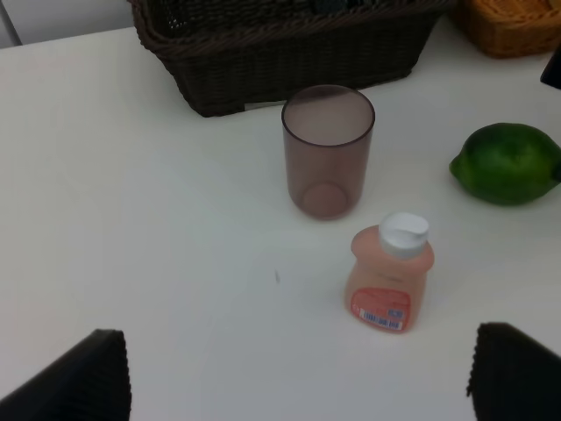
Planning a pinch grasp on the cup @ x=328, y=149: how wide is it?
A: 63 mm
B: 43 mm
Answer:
A
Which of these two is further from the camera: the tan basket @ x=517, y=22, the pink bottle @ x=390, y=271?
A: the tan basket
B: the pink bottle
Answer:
A
